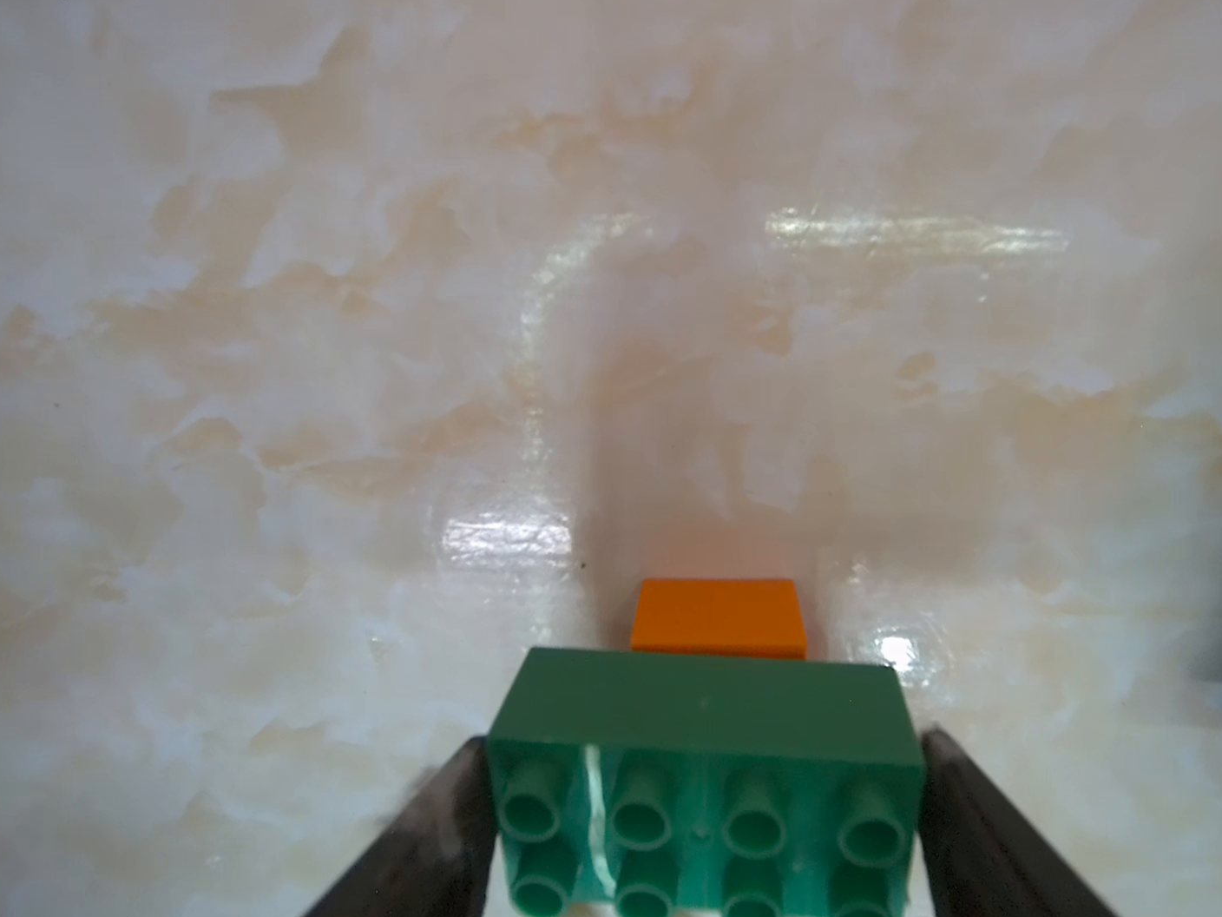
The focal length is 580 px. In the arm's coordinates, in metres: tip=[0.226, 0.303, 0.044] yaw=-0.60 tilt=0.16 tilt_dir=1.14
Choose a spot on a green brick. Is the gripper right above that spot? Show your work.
Green brick: at (745, 797)
Where the gripper would land: (700, 776)
Gap right in the picture ≈ 0.007 m
Gap up in the picture ≈ 0.010 m (as if seen from straight overhead; perspective puts the point's pixel below the landing spot)
Picture right, in the arm's axes = (cos(yaw), sin(yaw)) = (cos(-0.60), sin(-0.60)) = (0.825, -0.565)
Picture up, in the arm's axes = (-sin(yaw), cos(yaw)) = (0.565, 0.825)
Move = gap right × picture right + gap up × picture up = 0.007 × (0.825, -0.565) + 0.010 × (0.565, 0.825) = (0.011, 0.004) m
New position = tip + move = (0.226, 0.303) + (0.011, 0.004) = (0.237, 0.307) m
Length of the move = √(0.011² + 0.004²) = 0.012 m
Lined up (within 0.02 m)? 0.012 < 0.02, so yes
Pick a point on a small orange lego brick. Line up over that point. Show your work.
Small orange lego brick: at (699, 616)
Where the gripper would land: (700, 776)
Gap right in the picture ≈ 0.000 m
Gap up in the picture ≈ 0.014 m
Picture right, in the arm's axes = (cos(yaw), sin(yaw)) = (cos(-0.60), sin(-0.60)) = (0.825, -0.565)
Picture up, in the arm's axes = (-sin(yaw), cos(yaw)) = (0.565, 0.825)
Move = gap right × picture right + gap up × picture up = 0.000 × (0.825, -0.565) + 0.014 × (0.565, 0.825) = (0.008, 0.012) m
New position = tip + move = (0.226, 0.303) + (0.008, 0.012) = (0.234, 0.315) m
Length of the move = √(0.008² + 0.012²) = 0.014 m
Lined up before the move (within 0.02 m)? 0.014 < 0.02, so yes
